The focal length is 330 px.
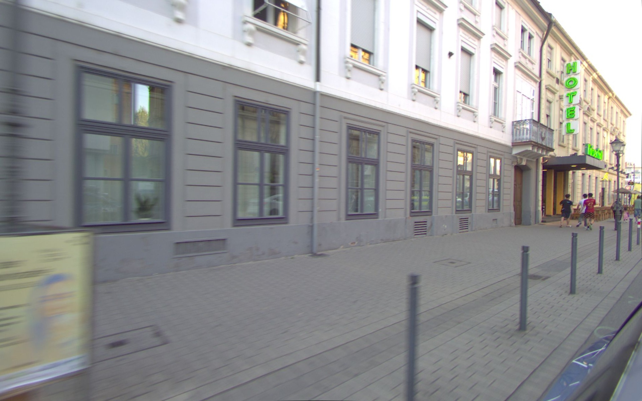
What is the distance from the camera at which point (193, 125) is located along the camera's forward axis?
6.08 metres

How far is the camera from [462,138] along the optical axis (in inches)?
508

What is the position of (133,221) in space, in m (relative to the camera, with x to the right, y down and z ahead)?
(-3.01, 0.39, 5.46)

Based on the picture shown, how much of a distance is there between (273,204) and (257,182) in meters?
1.13

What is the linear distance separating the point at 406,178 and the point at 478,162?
16.8 feet

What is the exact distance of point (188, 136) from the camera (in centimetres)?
603

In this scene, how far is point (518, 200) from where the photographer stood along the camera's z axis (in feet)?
59.1

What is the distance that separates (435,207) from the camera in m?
11.8

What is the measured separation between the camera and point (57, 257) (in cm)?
483

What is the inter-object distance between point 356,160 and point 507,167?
34.7 feet

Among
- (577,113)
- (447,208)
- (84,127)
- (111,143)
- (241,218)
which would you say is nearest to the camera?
(84,127)

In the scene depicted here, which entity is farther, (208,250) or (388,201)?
(388,201)

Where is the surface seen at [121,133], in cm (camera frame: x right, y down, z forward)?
(-316, -99, 536)

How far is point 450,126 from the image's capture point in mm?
12202

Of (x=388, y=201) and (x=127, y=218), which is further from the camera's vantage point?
(x=388, y=201)

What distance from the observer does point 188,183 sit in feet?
19.8

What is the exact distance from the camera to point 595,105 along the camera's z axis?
26.0m

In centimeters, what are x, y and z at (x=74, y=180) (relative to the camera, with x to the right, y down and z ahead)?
(-363, -23, 496)

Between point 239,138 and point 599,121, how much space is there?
34872mm

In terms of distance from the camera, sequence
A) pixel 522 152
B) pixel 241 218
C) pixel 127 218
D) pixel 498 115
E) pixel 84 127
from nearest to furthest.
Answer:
1. pixel 84 127
2. pixel 127 218
3. pixel 241 218
4. pixel 498 115
5. pixel 522 152

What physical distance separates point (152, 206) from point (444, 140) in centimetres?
989

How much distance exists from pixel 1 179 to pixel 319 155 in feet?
18.3

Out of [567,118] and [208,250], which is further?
[567,118]
